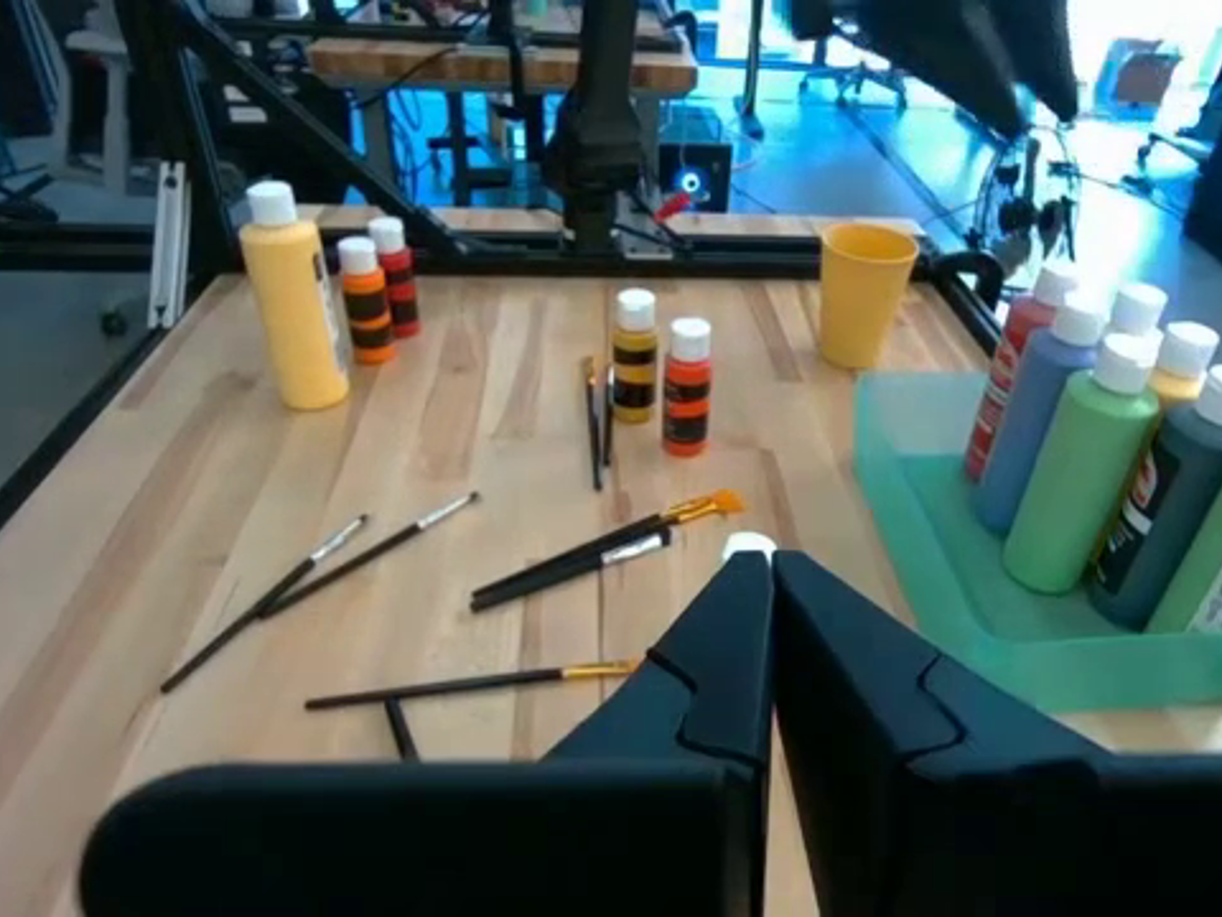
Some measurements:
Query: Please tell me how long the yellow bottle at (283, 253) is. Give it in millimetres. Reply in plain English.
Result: Based on the photo, the length of the yellow bottle at (283, 253) is estimated at 164 millimetres.
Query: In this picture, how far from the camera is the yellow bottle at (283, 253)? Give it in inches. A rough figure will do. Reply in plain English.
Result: In camera coordinates, the yellow bottle at (283, 253) has a depth of 22 inches.
